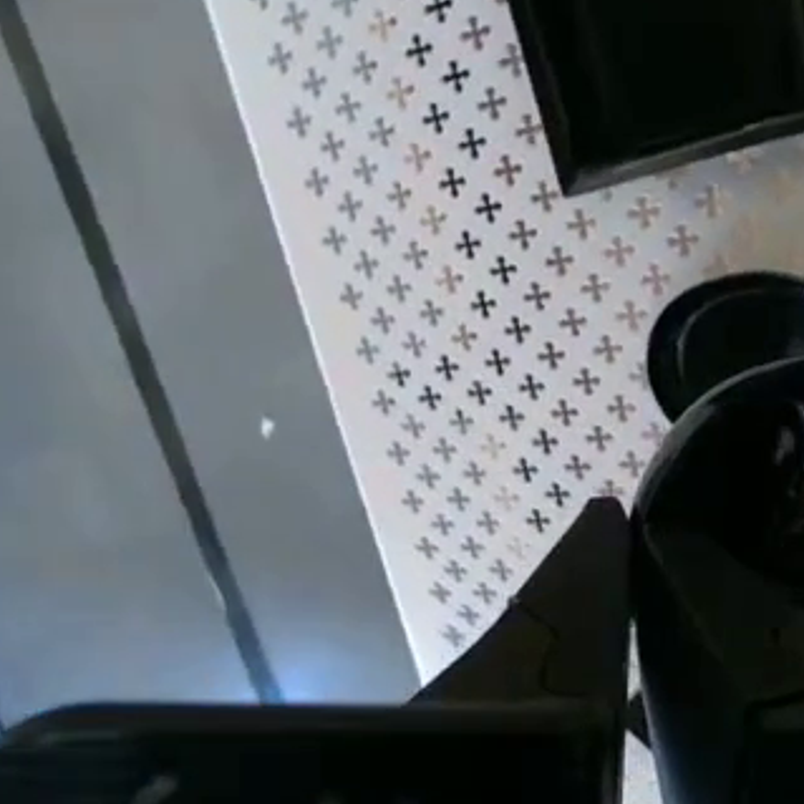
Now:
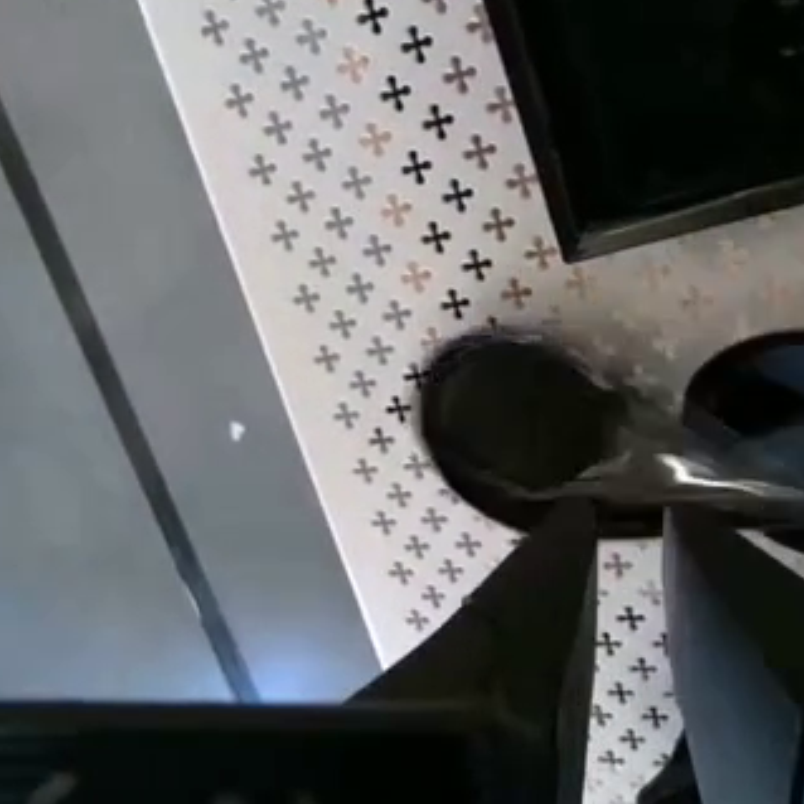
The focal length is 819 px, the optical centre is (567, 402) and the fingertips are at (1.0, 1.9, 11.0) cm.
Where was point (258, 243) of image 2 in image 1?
[293, 188]
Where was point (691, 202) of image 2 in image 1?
[677, 144]
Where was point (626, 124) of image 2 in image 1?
[620, 73]
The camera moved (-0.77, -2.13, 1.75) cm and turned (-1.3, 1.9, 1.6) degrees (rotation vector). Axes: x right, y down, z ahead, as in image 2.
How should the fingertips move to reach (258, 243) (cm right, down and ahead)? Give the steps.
In image 1: (293, 188)
Lens distortion: small
With the camera's turn undone = (293, 188) rotated by (1.3, -1.9, -1.6) degrees = (254, 174)
Disparity in y = 174 − 243 = -69 px
Pixels from centre = 174 − 402 = -228 px
Depth = (focal length × move down − pixels from centre × move ahead) / disparity = (819 × (-2.13) − (-228) × 1.75) / (-69) = (-1744.47 − (-399)) / (-69) = -1345.47 / (-69) = 19.5 cm
Right of the camera = (x − centre x) × depth / focal length = (258 − 567) × 19.5 / 819 = -7.4 cm
Down from the camera = (y − centre y) × depth / focal length = (243 − 402) × 19.5 / 819 = -3.8 cm
Offset = (right, down, depth) − fingertips = (-7.4, -3.8, 19.5) − (1.0, 1.9, 11.0) = (-8.4, -5.7, 8.5) cm
Between the fingers? no
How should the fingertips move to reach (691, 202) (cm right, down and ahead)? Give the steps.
In image 1: (677, 144)
Lens distortion: small
With the camera's turn undone = (677, 144) rotated by (1.3, -1.9, -1.6) degrees = (643, 122)
Disparity in y = 122 − 202 = -80 px
Pixels from centre = 122 − 402 = -280 px
Depth = (focal length × move down − pixels from centre × move ahead) / disparity = (819 × (-2.13) − (-280) × 1.75) / (-80) = (-1744.47 − (-490)) / (-80) = -1254.47 / (-80) = 15.7 cm
Right of the camera = (x − centre x) × depth / focal length = (691 − 567) × 15.7 / 819 = 2.4 cm
Down from the camera = (y − centre y) × depth / focal length = (202 − 402) × 15.7 / 819 = -3.8 cm
Offset = (right, down, depth) − fingertips = (2.4, -3.8, 15.7) − (1.0, 1.9, 11.0) = (1.4, -5.7, 4.7) cm
Between the fingers? no
